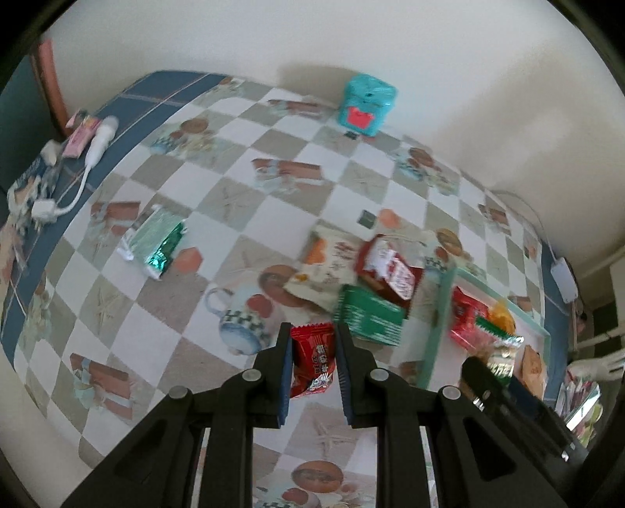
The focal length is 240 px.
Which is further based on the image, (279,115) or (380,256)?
(279,115)

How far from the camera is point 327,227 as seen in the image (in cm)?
27.5

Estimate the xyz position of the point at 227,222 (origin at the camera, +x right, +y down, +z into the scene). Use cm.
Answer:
(-9.3, -5.2, 25.3)

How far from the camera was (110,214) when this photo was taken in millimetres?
224

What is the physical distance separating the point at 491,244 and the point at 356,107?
0.324 m

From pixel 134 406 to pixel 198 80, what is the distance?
1.937 ft

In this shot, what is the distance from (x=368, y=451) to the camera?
189 mm

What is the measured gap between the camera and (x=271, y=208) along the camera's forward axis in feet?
0.884

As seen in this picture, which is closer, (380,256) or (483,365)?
(483,365)

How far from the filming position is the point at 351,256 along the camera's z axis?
0.801 feet

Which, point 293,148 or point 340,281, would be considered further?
point 293,148

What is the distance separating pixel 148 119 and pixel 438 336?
553 mm

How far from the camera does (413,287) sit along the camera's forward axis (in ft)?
0.798

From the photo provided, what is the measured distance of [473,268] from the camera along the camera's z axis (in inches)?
11.85

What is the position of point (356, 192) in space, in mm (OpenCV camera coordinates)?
(59, -102, 304)

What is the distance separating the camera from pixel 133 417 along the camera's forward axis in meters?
0.154

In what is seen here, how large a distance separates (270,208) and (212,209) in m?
0.069
